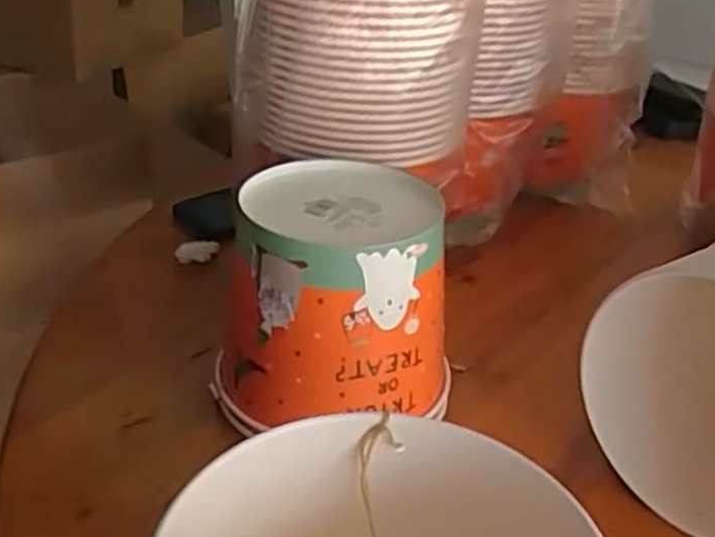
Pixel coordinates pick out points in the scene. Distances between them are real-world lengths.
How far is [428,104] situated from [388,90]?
0.036m

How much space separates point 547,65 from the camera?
0.732 meters

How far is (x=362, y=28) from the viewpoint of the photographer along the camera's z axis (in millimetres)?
558

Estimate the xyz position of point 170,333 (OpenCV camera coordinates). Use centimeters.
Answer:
(-14.6, 5.1, 63.0)

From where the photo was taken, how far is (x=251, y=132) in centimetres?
65.4

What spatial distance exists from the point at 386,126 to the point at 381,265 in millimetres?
175

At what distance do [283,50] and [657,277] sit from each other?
30.5cm

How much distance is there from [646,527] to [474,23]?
36.2cm

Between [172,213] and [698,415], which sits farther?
[172,213]

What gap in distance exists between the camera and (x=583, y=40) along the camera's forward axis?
31.37 inches

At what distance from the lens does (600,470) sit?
529mm

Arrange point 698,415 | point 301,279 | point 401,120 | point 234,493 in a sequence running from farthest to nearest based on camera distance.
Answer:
point 401,120 → point 698,415 → point 301,279 → point 234,493

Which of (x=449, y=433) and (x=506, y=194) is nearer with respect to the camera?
(x=449, y=433)

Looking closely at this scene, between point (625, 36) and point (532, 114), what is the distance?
12.3cm

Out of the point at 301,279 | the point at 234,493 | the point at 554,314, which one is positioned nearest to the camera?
the point at 234,493

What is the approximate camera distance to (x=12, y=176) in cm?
77.0

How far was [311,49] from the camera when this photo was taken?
0.573 m

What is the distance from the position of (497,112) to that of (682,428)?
1.100 ft

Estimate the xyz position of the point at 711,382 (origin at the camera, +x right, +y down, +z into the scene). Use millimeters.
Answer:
(237, 77, 538)

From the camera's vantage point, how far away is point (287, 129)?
62.0 centimetres

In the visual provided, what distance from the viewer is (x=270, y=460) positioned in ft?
1.101

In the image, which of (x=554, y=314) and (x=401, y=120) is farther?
(x=554, y=314)

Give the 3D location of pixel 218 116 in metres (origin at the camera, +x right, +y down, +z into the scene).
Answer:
(-0.274, -0.299, 1.588)
